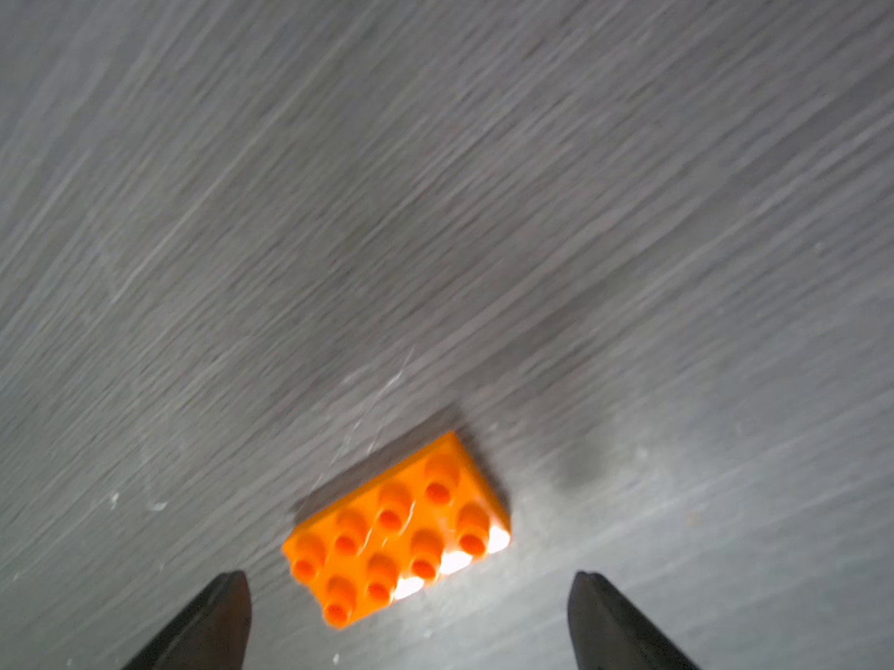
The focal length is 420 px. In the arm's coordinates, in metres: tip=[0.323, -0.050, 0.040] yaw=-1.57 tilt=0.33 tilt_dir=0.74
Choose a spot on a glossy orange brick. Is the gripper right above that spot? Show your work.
Glossy orange brick: at (424, 521)
Where the gripper would land: (441, 540)
Offset right in the picture ≈ -0.006 m
Offset up in the picture ≈ 0.003 m
Picture right, in the arm's axes = (cos(yaw), sin(yaw)) = (cos(-1.57), sin(-1.57)) = (0.001, -1.000)
Picture up, in the arm's axes = (-sin(yaw), cos(yaw)) = (1.000, 0.001)
Move = offset right × picture right + offset up × picture up = -0.006 × (0.001, -1.000) + 0.003 × (1.000, 0.001) = (0.003, 0.006) m
Target = tip + move = (0.323, -0.050) + (0.003, 0.006) = (0.326, -0.044) m
Length of the move = √(0.003² + 0.006²) = 0.007 m
Lined up (within 0.02 m)? 0.007 < 0.02, so yes
